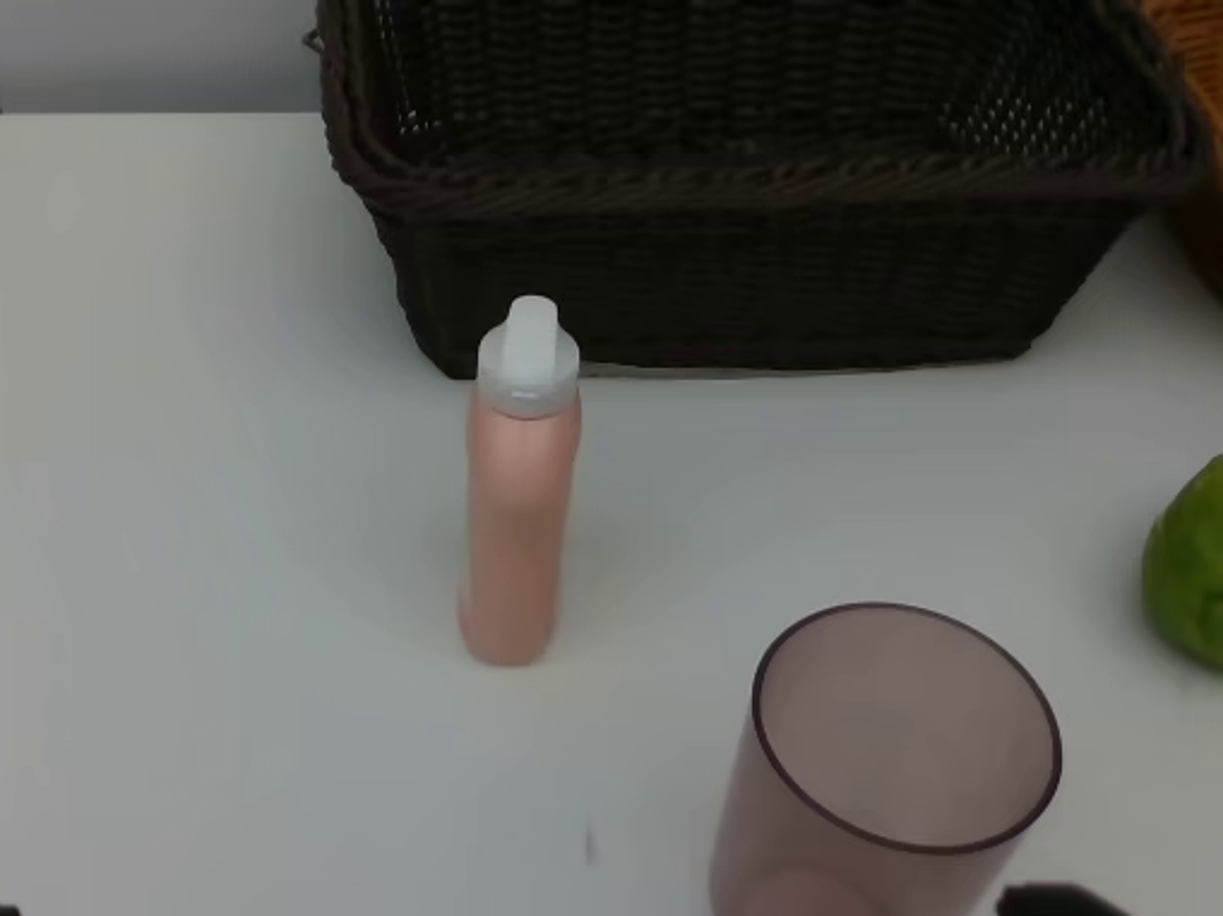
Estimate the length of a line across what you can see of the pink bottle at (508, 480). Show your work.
Real span: about 2.9 cm
Opposite edges: (468, 478), (569, 483)
Span in pixels = sqrt((569 - 468)^2 + (483 - 478)^2) = 101 px
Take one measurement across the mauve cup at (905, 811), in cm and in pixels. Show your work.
Real span: about 6.7 cm
Opposite edges: (733, 770), (1018, 839)
Span in pixels = sqrt((1018 - 733)^2 + (839 - 770)^2) = 293 px
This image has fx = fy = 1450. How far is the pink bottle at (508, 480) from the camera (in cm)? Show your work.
Distance = focal length * real span / span in pixels = 1450 * 2.9 / 101 = 41.6 cm
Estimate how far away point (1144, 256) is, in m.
0.619
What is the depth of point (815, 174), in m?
0.473
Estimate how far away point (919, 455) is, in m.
0.540
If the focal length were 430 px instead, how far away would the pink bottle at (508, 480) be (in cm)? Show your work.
Distance = focal length * real span / span in pixels = 430 * 2.9 / 101 = 12.3 cm
